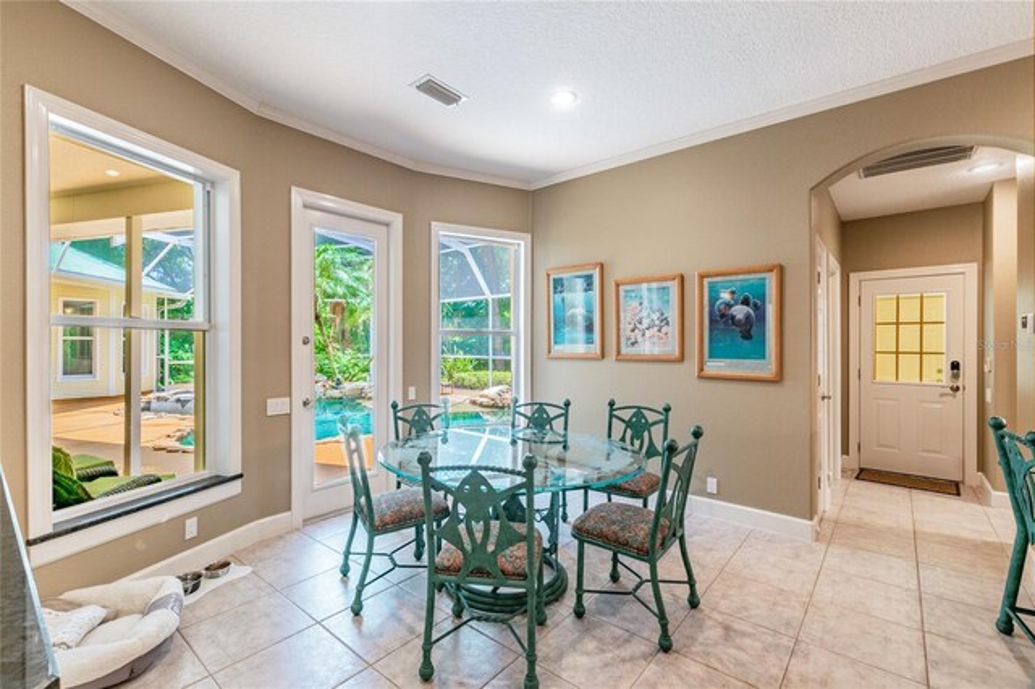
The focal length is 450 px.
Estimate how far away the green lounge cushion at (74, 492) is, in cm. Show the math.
Endpoints: (52, 498), (92, 498)
Real span ≈ 19.4 cm
Apparent span = 92 − 52 = 40 px
Depth = focal length × real span / apparent span = 450 × 19.4 / 40 = 218.2 cm
